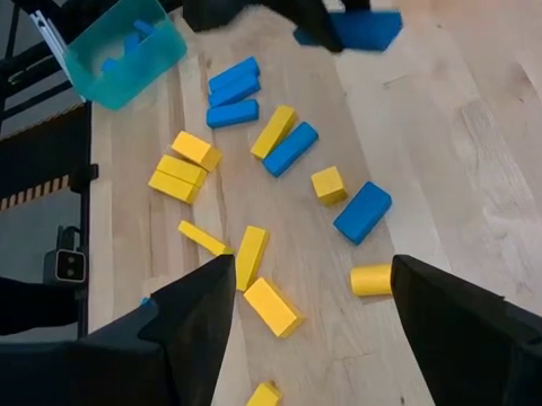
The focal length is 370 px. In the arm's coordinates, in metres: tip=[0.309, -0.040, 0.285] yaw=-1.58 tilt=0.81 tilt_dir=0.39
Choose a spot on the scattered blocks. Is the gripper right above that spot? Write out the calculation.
Scattered blocks: pixel (288, 146)
Where the gripper would land: (406, 323)
Offset right in the image ≈ -0.114 m
Offset up in the image ≈ 0.211 m
Image right, in the arm's axes = (cos(yaw), sin(yaw)) = (cos(-1.58), sin(-1.58)) = (-0.009, -1.000)
Image up, in the arm's axes = (-sin(yaw), cos(yaw)) = (1.000, -0.009)
Move = offset right × image right + offset up × image up = -0.114 × (-0.009, -1.000) + 0.211 × (1.000, -0.009) = (0.212, 0.112) m
Target = tip + move = (0.309, -0.040) + (0.212, 0.112) = (0.521, 0.072) m
Distance to move = √(0.212² + 0.112²) = 0.240 m
Lined up (within 0.02 m)? 0.240 ≥ 0.02, so no
